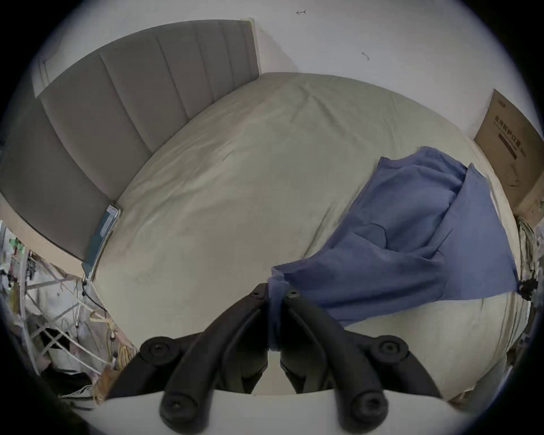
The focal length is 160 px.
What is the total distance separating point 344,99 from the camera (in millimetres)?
390

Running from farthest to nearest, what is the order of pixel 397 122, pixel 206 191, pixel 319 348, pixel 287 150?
1. pixel 397 122
2. pixel 287 150
3. pixel 206 191
4. pixel 319 348

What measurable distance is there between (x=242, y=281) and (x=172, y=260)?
9.7cm

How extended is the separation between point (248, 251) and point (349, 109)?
1.475 ft

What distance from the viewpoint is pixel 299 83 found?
1.637 feet

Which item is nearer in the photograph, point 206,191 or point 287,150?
point 206,191

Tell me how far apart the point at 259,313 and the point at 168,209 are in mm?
218

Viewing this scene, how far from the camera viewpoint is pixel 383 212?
0.18 metres

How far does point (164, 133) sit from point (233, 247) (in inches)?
15.71

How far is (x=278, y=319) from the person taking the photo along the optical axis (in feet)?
0.29

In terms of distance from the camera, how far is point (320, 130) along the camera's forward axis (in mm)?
288

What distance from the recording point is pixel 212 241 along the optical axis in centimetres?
18.5

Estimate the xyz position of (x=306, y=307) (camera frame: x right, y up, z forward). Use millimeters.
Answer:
(19, -48, 76)

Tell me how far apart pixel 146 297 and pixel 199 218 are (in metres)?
0.13

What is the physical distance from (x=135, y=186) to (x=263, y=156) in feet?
0.96

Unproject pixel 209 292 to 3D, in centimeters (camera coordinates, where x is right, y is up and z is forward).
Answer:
(-6.8, -8.0, 15.4)

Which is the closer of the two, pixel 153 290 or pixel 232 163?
pixel 153 290

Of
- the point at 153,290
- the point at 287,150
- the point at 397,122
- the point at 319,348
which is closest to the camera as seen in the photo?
the point at 319,348

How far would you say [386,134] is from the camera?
28.0 centimetres

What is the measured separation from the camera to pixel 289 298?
8.6 cm

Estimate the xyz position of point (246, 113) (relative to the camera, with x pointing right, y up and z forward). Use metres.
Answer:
(-0.068, 0.275, 0.361)

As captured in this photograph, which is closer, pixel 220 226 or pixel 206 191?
pixel 220 226

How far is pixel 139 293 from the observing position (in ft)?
0.50
